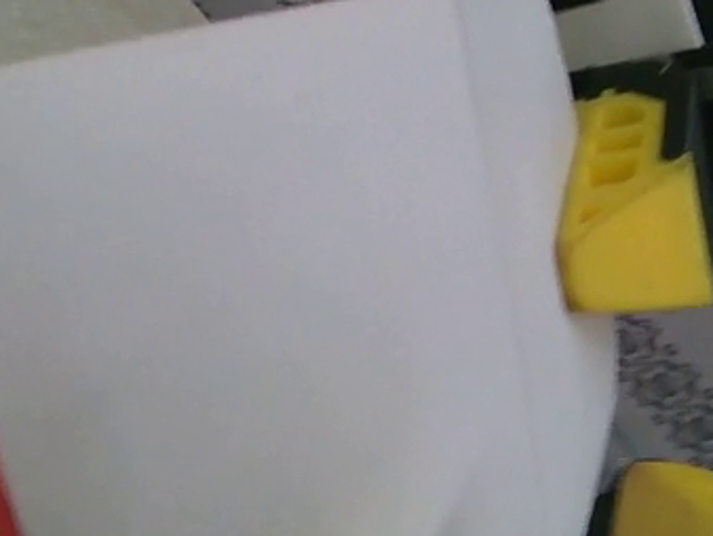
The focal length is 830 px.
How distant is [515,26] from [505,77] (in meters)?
0.018

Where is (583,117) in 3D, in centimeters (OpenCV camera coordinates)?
(5.7, -3.8, 21.2)

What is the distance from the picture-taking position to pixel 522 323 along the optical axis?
0.148m

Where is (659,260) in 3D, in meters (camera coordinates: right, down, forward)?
(0.063, -0.002, 0.178)

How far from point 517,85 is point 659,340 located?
0.734 m

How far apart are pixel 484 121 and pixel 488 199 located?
1.4cm

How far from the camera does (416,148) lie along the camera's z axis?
0.117m

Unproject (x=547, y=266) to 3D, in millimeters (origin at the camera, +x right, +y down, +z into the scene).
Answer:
(38, -1, 169)

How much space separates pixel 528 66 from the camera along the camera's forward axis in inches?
6.90

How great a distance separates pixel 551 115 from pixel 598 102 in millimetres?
35

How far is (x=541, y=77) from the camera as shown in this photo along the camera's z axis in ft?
0.604

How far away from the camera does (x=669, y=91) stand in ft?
0.670

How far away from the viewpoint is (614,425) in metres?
0.903

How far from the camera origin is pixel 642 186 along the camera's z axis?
7.04 inches

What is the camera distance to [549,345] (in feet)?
0.536

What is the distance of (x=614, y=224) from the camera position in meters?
0.175
